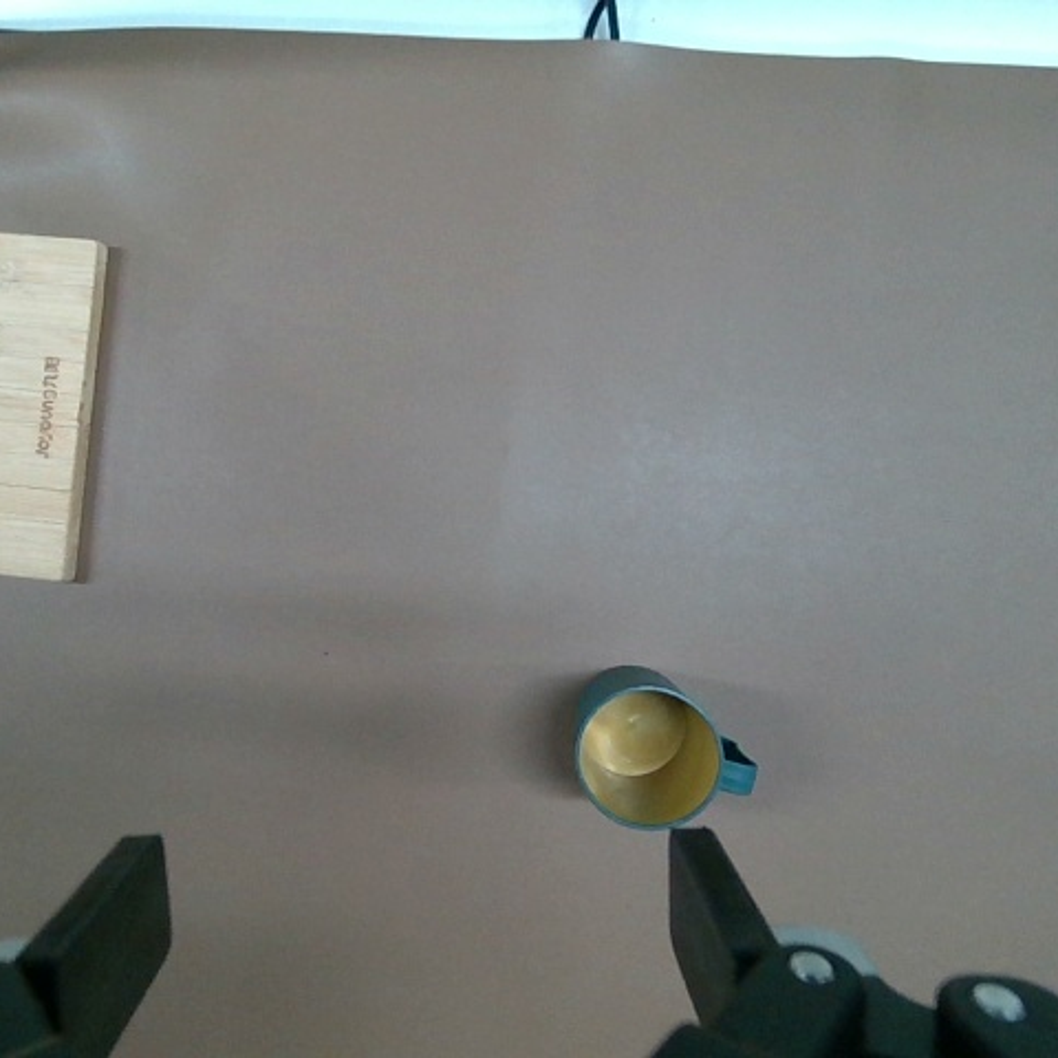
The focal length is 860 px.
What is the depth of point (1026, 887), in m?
0.554
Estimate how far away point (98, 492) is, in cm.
60.4
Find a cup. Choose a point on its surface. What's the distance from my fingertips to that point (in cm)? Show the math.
Where the fingertips would meet: at (423, 843), depth ≈ 16.4 cm
Cup: at (653, 754), depth ≈ 56.7 cm
Ahead = object depth - fingertip depth = 56.7 - 16.4 = 40.3 cm
Right of the fingertips ≈ 12.7 cm
Down from the fingertips ≈ 8.8 cm
Straight-line distance = sqrt(ahead^2 + right^2 + down^2) = sqrt(40.3^2 + 12.7^2 + 8.8^2) = 43.2 cm
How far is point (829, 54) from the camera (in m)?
0.566
